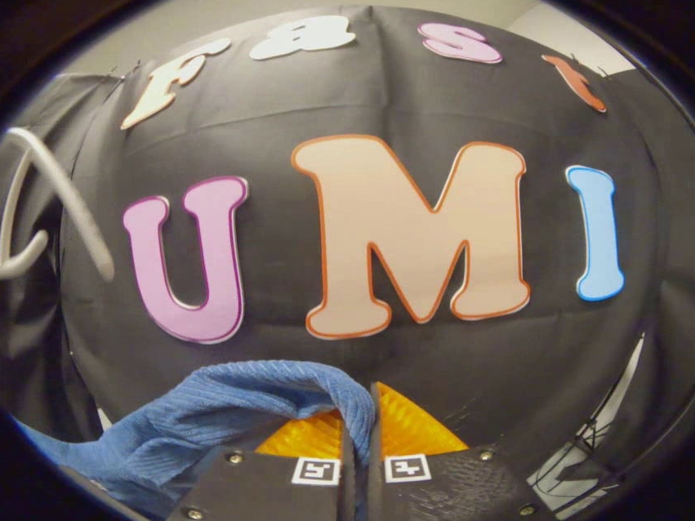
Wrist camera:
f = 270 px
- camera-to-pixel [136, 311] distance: 37.9 cm
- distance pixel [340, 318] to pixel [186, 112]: 54.6 cm
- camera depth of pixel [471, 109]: 33.1 cm
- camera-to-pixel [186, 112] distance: 37.2 cm
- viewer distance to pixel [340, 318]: 34.5 cm
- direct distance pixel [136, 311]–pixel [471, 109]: 73.7 cm
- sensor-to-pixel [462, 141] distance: 33.1 cm
